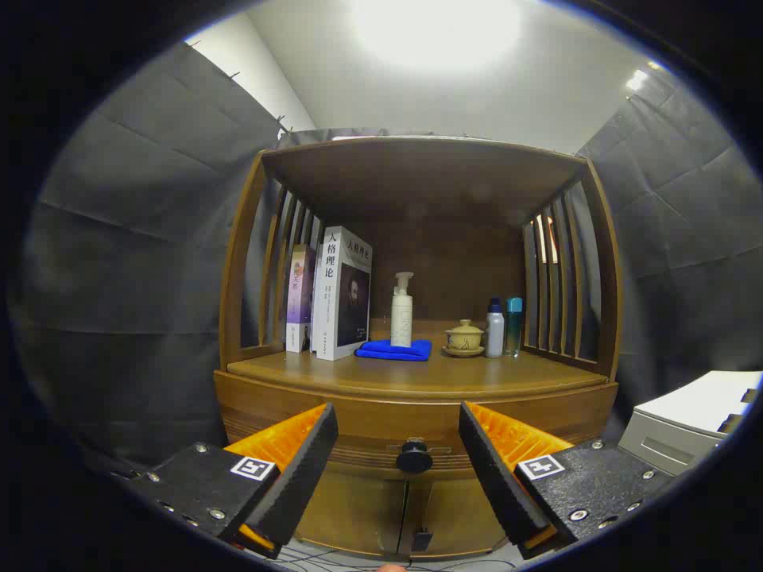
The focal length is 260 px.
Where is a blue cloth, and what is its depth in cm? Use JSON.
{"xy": [377, 350], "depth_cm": 47.5}
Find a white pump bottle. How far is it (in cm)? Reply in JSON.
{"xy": [402, 300], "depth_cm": 53.1}
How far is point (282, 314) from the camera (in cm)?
47.0
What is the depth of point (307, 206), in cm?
55.6
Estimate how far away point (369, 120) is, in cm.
196.3
